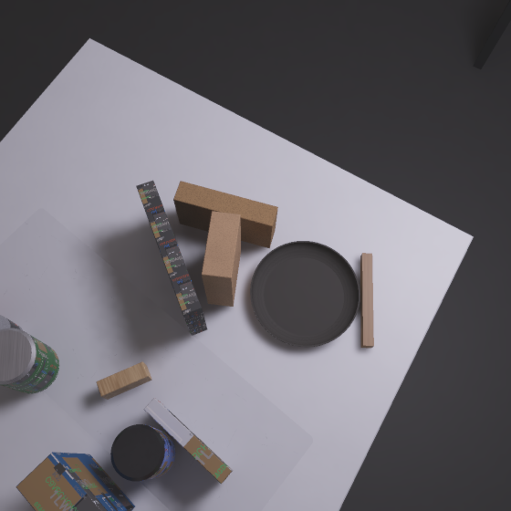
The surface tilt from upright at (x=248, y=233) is 0 degrees.
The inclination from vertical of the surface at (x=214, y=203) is 90 degrees.
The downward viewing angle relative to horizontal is 70 degrees.
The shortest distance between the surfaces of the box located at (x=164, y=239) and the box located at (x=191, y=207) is 1.8 cm.
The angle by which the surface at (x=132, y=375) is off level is 1 degree.
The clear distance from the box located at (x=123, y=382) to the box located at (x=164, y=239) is 7.9 cm.
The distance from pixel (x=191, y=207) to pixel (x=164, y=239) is 9.1 cm.
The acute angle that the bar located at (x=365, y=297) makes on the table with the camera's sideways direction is 87 degrees.
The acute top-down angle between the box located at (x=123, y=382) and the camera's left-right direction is 24 degrees.
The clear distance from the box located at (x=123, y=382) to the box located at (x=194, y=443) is 3.8 cm.
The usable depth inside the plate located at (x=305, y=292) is 1.8 cm.
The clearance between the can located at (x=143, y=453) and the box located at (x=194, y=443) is 0.6 cm.
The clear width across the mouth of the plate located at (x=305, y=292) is 16.4 cm.
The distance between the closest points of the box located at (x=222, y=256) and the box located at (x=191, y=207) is 1.8 cm.
